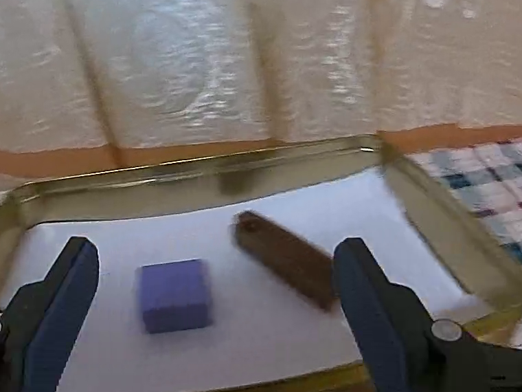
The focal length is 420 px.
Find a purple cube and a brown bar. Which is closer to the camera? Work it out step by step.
Purple cube: at (175, 295), depth ≈ 21.5 cm
Brown bar: at (284, 267), depth ≈ 23.8 cm
Depths: 21.5 < 23.8
Closer to the camera: purple cube
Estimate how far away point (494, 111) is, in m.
0.359
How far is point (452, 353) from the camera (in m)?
0.063
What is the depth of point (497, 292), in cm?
17.1
